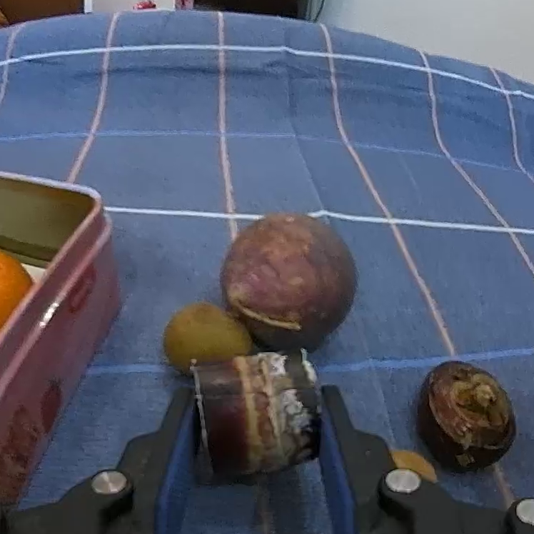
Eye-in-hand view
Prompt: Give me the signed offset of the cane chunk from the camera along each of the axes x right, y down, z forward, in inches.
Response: 0.0, 1.2, 4.0

